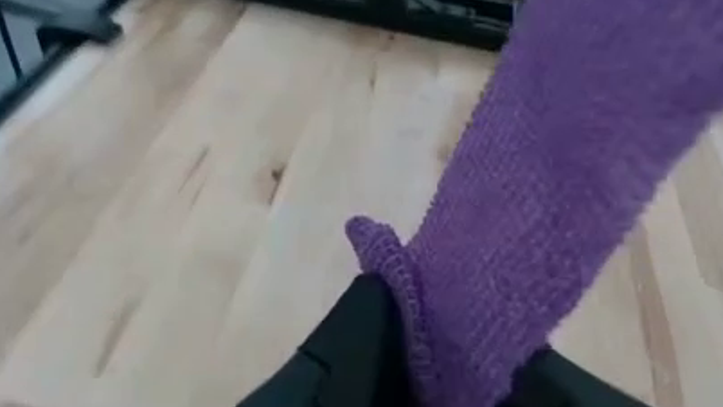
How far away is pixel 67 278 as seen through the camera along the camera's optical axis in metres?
0.29

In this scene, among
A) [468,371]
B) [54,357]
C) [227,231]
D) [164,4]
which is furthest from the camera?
[164,4]

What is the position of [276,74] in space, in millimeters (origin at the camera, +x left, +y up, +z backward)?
(66, 98, -444)

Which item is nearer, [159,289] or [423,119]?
[159,289]

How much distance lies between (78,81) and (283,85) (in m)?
0.14

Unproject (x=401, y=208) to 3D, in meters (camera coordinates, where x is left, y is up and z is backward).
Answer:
(-0.025, -0.003, -0.361)

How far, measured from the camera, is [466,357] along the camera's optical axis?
3.02 inches

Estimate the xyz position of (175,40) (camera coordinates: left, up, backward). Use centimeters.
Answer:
(14.8, 12.9, -45.8)

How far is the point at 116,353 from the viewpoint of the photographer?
270mm

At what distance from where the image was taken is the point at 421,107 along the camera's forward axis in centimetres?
43.8

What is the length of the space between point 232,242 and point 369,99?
167 mm

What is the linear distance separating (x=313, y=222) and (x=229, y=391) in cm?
11.4

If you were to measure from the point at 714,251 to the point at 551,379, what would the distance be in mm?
365

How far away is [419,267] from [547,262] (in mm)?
29

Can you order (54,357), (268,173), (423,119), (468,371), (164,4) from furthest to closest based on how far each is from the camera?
(164,4) > (423,119) > (268,173) > (54,357) > (468,371)

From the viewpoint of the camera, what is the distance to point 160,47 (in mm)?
449

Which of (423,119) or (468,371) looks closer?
(468,371)

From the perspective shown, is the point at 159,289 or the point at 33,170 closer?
the point at 159,289

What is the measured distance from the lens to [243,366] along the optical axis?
274 mm

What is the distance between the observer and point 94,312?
0.28 meters

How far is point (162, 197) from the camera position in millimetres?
342

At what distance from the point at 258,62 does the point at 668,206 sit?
31.4cm

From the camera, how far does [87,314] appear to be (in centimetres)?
28.2
